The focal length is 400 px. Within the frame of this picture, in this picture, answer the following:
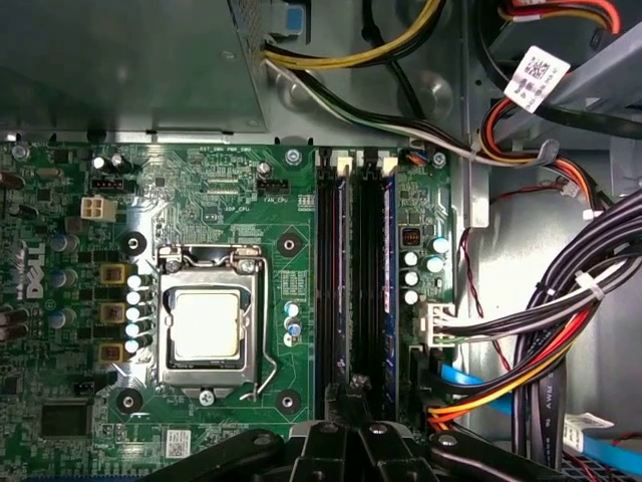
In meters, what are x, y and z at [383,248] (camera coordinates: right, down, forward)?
(0.029, 0.001, 0.181)

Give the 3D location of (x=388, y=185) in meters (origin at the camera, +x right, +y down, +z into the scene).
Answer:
(0.031, -0.027, 0.178)

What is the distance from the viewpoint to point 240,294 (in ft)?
0.614

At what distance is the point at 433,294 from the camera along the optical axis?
0.626 ft

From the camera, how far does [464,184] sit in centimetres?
20.6

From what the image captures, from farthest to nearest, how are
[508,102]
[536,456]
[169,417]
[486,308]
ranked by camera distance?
[486,308]
[169,417]
[508,102]
[536,456]

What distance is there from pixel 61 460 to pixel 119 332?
0.213 feet

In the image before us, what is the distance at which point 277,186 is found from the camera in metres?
0.193

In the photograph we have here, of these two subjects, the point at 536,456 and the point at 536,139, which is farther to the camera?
the point at 536,139

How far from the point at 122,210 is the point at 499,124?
0.588 ft

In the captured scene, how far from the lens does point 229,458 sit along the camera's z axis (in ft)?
0.315

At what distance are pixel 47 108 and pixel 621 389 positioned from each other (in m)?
0.320

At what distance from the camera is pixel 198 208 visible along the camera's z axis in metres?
0.194

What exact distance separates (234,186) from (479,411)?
0.560 ft

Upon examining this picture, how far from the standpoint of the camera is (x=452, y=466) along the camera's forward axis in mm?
99

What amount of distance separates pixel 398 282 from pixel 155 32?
4.98 inches

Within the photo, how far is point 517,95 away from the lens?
139mm

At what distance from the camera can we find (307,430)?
0.114 meters

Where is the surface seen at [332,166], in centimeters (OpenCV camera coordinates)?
(0.6, -3.9, 19.3)

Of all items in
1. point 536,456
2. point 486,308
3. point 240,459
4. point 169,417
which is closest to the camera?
point 240,459

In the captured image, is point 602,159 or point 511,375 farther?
point 602,159

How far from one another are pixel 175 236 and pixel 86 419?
0.095 meters
